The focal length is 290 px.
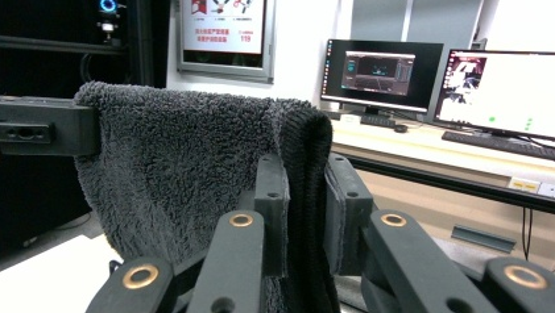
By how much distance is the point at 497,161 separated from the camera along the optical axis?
3.575 ft

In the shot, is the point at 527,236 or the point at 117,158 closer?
the point at 117,158

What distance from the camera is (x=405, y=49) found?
59.07 inches

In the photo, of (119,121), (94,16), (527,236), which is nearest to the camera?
(119,121)

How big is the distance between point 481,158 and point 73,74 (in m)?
1.793

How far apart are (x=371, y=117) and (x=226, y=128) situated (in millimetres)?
1595

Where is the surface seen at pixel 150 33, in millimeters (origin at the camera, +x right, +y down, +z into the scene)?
(-626, -610, 1408)

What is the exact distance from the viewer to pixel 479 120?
1370 millimetres

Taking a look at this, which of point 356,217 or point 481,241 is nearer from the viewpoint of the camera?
point 356,217

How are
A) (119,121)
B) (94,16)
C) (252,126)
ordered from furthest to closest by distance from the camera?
(94,16)
(119,121)
(252,126)

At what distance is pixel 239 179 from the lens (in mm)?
106

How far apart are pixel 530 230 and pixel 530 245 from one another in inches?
2.74

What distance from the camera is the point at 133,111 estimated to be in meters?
0.122

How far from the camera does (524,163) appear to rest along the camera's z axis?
1.076 m

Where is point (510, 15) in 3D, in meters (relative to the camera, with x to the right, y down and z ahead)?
(2.507, -1.523, 3.069)

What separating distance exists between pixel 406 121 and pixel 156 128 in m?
1.707

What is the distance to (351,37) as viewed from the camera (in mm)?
1831

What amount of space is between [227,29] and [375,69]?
2.727 feet

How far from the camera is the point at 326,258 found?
0.301 ft

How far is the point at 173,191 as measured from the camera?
126 millimetres

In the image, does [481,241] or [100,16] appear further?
[100,16]

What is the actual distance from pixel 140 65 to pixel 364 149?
1155 mm

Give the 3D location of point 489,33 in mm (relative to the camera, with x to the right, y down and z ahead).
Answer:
(2380, -1382, 3195)
